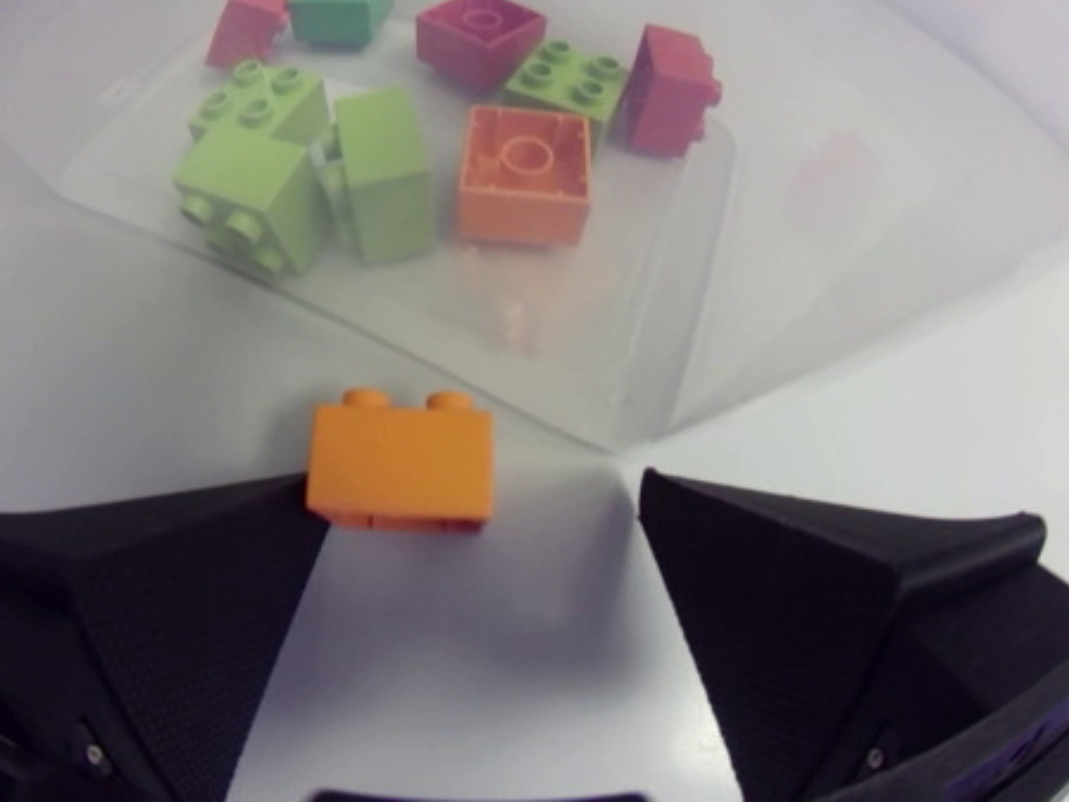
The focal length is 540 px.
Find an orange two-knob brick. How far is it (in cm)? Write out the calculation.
Location: (401, 460)
Edge pixels: (310, 459), (491, 459)
Size in the image = 491 − 310 = 181 px
Real size ≈ 3.1 cm
Depth = focal length × real size ÷ size in the image = 540 × 3.1 ÷ 181 = 9.2 cm
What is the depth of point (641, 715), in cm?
9.7
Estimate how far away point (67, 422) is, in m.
0.12
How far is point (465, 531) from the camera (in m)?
0.11
